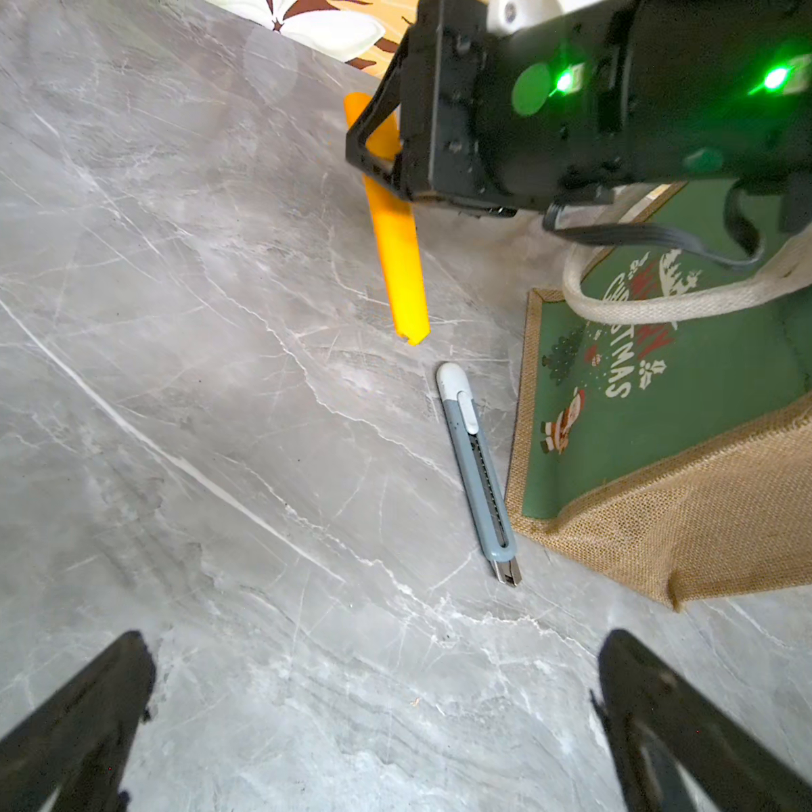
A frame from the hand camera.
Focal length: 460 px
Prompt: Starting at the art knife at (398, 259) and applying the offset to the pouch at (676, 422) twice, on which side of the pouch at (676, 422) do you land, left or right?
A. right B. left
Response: A.

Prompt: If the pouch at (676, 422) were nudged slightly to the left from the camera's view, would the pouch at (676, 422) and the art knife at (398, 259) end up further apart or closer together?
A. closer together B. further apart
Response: A.

